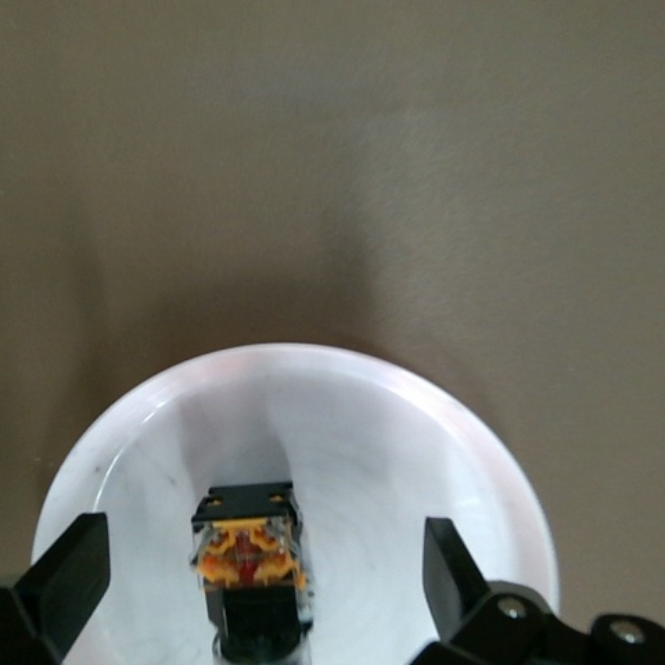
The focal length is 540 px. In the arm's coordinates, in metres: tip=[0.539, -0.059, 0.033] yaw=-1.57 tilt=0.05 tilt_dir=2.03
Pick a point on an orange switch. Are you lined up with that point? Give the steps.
Orange switch: at (252, 556)
Spot straight below the gripper: (276, 508)
Offset right in the picture ≈ -0.008 m
Offset up in the picture ≈ -0.014 m
Picture right, in the arm's axes = (cos(yaw), sin(yaw)) = (cos(-1.57), sin(-1.57)) = (0.001, -1.000)
Picture up, in the arm's axes = (-sin(yaw), cos(yaw)) = (1.000, 0.001)
Move = offset right × picture right + offset up × picture up = -0.008 × (0.001, -1.000) + (-0.014) × (1.000, 0.001) = (-0.014, 0.008) m
Goal = tip + move = (0.539, -0.059) + (-0.014, 0.008) = (0.525, -0.051) m
Distance to move = √((-0.014)² + 0.008²) = 0.016 m
Lined up (within 0.02 m)? 0.016 < 0.02, so yes
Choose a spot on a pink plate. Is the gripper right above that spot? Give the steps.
Pink plate: at (442, 444)
Spot straight below the gripper: (276, 508)
Offset right in the picture ≈ 0.057 m
Offset up in the picture ≈ 0.017 m
Picture right, in the arm's axes = (cos(yaw), sin(yaw)) = (cos(-1.57), sin(-1.57)) = (0.001, -1.000)
Picture up, in the arm's axes = (-sin(yaw), cos(yaw)) = (1.000, 0.001)
Move = offset right × picture right + offset up × picture up = 0.057 × (0.001, -1.000) + 0.017 × (1.000, 0.001) = (0.017, -0.057) m
Goal = tip + move = (0.539, -0.059) + (0.017, -0.057) = (0.556, -0.116) m
Distance to move = √(0.017² + (-0.057)²) = 0.059 m
Lined up (within 0.02 m)? 0.059 ≥ 0.02, so no
